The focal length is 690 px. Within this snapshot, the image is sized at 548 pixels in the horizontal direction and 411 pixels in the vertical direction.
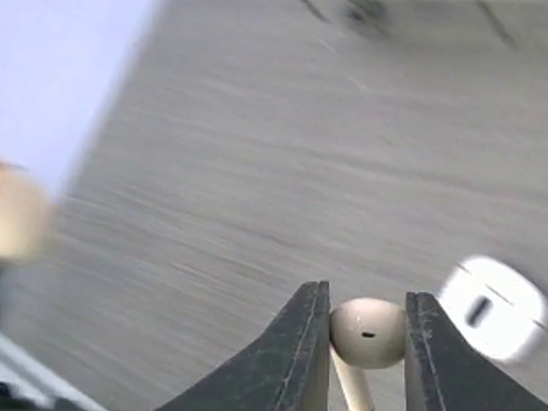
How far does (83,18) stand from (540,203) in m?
0.541

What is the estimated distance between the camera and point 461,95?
0.425 metres

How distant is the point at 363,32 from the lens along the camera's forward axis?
502 millimetres

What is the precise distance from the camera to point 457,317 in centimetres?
34.5

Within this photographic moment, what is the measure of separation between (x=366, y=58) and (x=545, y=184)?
0.582 ft

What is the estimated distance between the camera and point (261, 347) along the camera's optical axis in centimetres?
10.8

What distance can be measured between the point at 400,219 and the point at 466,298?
3.39 inches

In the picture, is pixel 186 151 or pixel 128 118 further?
pixel 128 118

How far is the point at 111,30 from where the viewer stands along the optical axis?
0.763 meters

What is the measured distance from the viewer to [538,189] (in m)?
0.366

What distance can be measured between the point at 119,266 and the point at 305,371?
1.638ft

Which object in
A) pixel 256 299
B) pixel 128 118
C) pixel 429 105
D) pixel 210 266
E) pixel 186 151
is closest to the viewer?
pixel 429 105

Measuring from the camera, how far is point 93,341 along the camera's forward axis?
1.851 ft

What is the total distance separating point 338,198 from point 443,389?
1.219 ft

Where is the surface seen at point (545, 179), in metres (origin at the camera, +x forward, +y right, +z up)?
(0.366, 0.151, 0.015)

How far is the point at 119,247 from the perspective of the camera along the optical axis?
0.589m

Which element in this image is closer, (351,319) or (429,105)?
(351,319)

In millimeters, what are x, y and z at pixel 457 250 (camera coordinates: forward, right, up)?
(384, 106, -26)

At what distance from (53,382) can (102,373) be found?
5.7cm

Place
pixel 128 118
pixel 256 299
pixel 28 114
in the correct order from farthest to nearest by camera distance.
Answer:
pixel 28 114 > pixel 128 118 > pixel 256 299

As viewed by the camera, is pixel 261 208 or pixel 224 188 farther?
pixel 224 188

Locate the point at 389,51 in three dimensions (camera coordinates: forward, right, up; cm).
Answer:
(47.8, 8.1, 10.8)

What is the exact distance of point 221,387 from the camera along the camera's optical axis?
0.302ft
